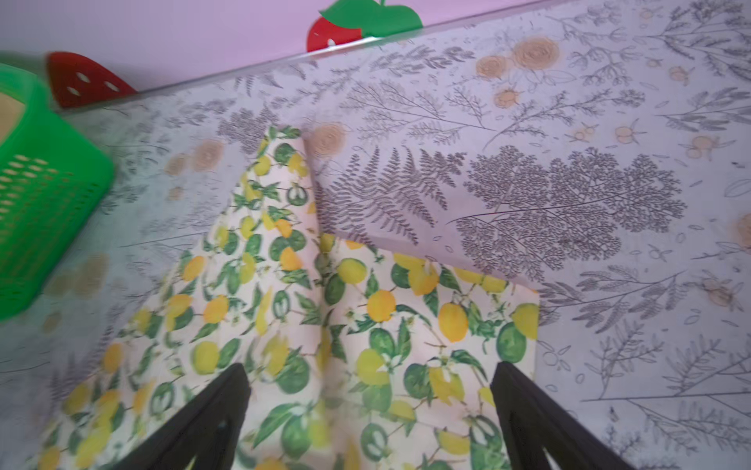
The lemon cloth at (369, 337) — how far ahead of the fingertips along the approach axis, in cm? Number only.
8.5
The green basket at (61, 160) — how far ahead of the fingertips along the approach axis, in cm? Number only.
21.1
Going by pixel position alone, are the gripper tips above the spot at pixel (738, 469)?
yes
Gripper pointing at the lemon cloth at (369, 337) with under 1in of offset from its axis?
no
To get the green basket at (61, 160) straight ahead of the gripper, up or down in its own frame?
up
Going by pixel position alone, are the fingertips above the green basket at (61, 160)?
no
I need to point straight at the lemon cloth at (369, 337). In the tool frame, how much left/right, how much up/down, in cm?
0.3 to the left; 7.1 down
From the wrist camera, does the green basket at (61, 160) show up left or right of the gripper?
left
